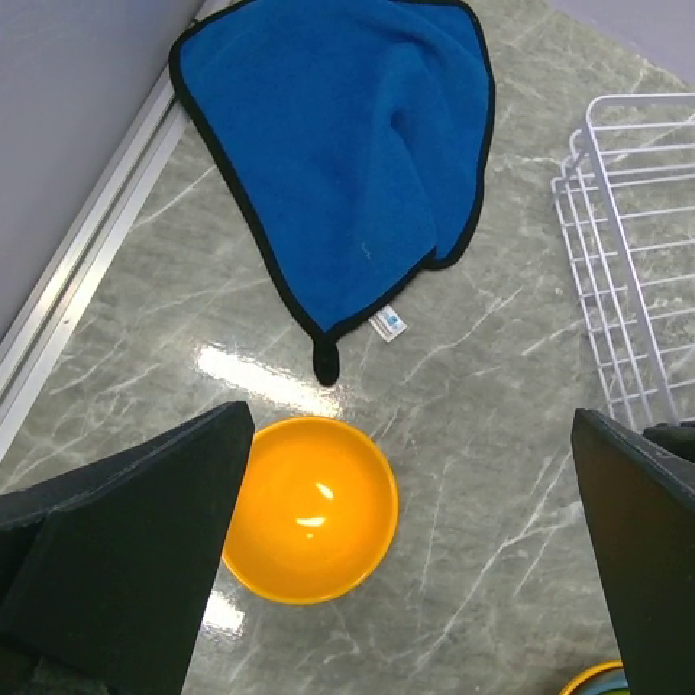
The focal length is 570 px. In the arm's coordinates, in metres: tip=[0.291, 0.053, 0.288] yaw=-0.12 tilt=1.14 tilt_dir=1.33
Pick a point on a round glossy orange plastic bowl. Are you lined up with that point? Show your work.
Round glossy orange plastic bowl: at (316, 507)
Spot straight below the gripper: (325, 461)
Gap right in the image ~ -0.003 m
Gap up in the image ~ -0.031 m
Image right, in the arm's axes = (cos(yaw), sin(yaw)) = (cos(-0.12), sin(-0.12)) = (0.993, -0.120)
Image up, in the arm's axes = (-sin(yaw), cos(yaw)) = (0.120, 0.993)
Move = gap right * image right + gap up * image up = -0.003 * (0.993, -0.120) + (-0.031) * (0.120, 0.993) = (-0.007, -0.030) m
Goal = tip + move = (0.291, 0.053) + (-0.007, -0.030) = (0.284, 0.023) m
Length of the move = sqrt((-0.007)**2 + (-0.030)**2) = 0.031 m
Lined up (within 0.02 m)? 0.031 >= 0.02, so no
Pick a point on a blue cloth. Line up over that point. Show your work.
Blue cloth: at (342, 112)
Spot straight below the gripper: (325, 461)
Gap right in the image ~ -0.003 m
Gap up in the image ~ 0.279 m
Image right, in the arm's axes = (cos(yaw), sin(yaw)) = (cos(-0.12), sin(-0.12)) = (0.993, -0.120)
Image up, in the arm's axes = (-sin(yaw), cos(yaw)) = (0.120, 0.993)
Move = gap right * image right + gap up * image up = -0.003 * (0.993, -0.120) + 0.279 * (0.120, 0.993) = (0.031, 0.277) m
Goal = tip + move = (0.291, 0.053) + (0.031, 0.277) = (0.322, 0.330) m
Length of the move = sqrt(0.031**2 + 0.277**2) = 0.279 m
Lined up to begin with (within 0.02 m)? 0.279 >= 0.02, so no
